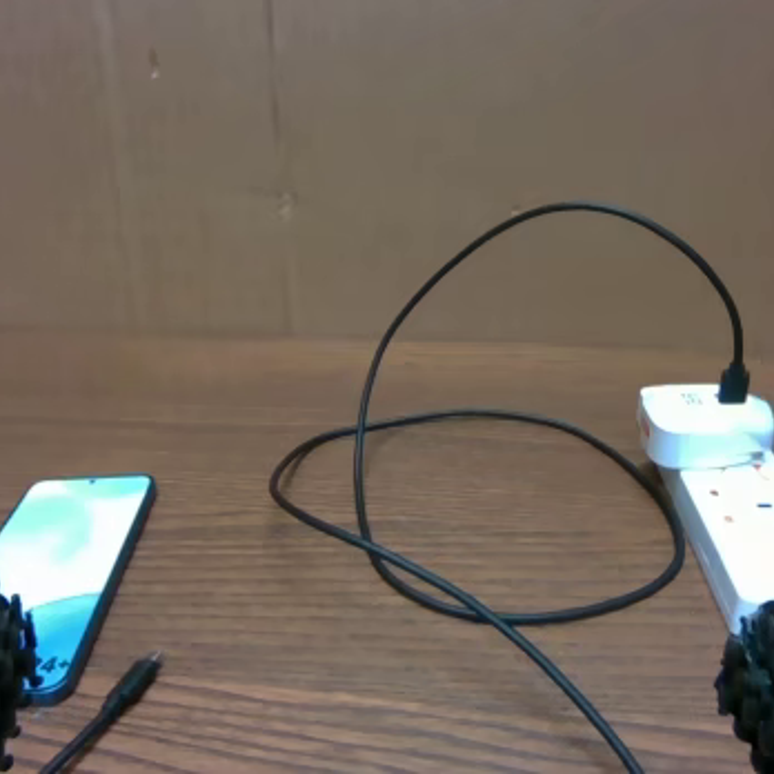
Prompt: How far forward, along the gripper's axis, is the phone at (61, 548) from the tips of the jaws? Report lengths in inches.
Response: Looks like 9.1 inches.

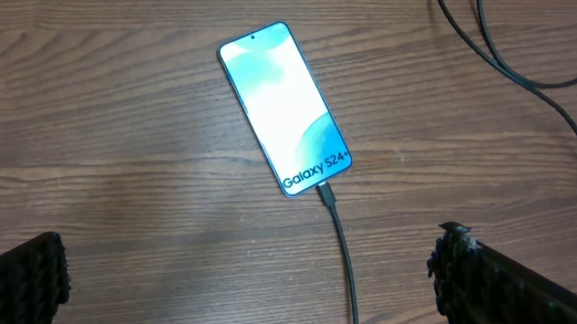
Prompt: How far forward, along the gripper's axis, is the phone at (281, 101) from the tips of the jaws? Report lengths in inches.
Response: Looks like 9.7 inches.

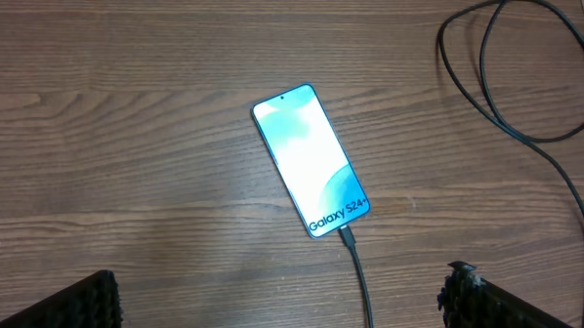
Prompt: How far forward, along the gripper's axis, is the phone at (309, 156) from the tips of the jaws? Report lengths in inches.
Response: Looks like 9.7 inches.

